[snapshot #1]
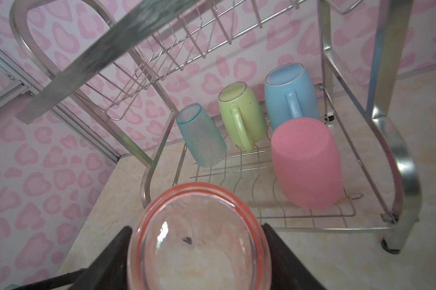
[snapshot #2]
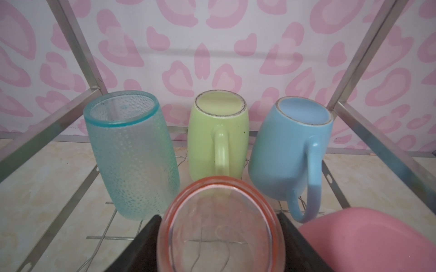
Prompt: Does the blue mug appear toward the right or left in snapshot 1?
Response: right

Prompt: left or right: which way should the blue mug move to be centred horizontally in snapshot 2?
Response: left

